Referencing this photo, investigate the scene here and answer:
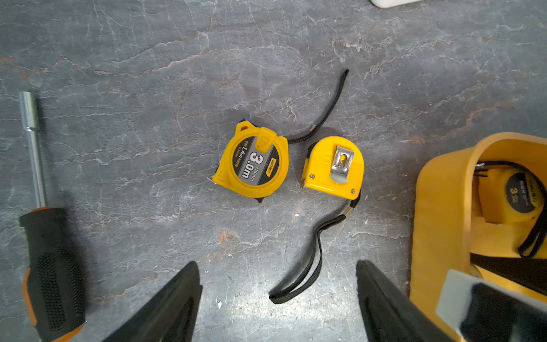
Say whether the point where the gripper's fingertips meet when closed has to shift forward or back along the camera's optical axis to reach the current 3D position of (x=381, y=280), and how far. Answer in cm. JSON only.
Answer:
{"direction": "back", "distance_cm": 1.7}

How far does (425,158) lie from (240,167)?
21.3 cm

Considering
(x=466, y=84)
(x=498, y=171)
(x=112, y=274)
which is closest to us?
(x=112, y=274)

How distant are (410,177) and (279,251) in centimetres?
16.7

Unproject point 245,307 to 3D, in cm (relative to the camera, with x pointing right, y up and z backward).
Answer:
(-3.0, -12.7, -18.3)

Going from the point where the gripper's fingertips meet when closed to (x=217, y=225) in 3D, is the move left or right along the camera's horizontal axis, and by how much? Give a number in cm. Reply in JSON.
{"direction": "left", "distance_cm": 5.8}

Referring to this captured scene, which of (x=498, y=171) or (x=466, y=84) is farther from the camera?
(x=466, y=84)

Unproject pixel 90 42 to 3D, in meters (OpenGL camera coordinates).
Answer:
(-0.184, 0.115, -0.189)

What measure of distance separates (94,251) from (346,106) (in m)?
0.281

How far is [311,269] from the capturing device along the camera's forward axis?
19.5 cm

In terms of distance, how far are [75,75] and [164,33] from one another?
0.303 feet

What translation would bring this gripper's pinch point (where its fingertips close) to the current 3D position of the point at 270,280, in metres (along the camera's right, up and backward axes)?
(-0.006, -0.055, -0.093)

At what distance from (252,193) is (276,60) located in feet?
0.463

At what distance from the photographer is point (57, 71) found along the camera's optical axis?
182 millimetres

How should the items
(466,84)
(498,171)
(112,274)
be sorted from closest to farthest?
(112,274) < (498,171) < (466,84)

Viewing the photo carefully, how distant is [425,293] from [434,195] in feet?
0.286

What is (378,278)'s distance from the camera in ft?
0.261

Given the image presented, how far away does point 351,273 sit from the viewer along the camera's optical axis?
7.82 inches

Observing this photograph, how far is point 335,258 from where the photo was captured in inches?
7.80

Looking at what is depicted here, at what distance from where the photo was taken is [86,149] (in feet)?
0.587

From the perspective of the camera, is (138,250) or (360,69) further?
(360,69)

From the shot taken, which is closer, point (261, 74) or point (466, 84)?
point (261, 74)

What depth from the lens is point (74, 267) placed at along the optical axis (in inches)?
6.11

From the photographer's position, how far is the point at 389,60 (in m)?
0.229

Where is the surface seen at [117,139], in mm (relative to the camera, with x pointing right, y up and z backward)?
(-153, 24, -183)

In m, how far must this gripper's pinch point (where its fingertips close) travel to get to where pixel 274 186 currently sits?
0.079

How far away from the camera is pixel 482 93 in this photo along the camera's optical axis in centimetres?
24.1
